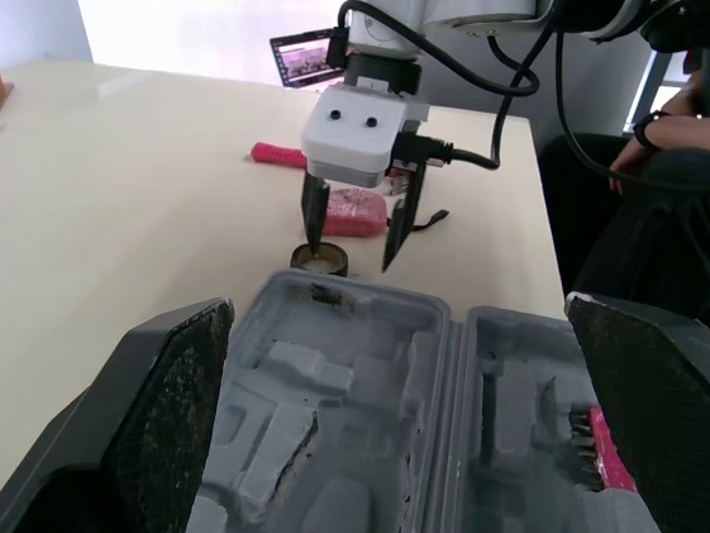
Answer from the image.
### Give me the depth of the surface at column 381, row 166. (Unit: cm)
Close to 25.9 centimetres.

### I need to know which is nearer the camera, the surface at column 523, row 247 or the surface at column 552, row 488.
Going with the surface at column 552, row 488.

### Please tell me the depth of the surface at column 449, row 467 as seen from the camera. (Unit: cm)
Estimated at 21.1 centimetres.

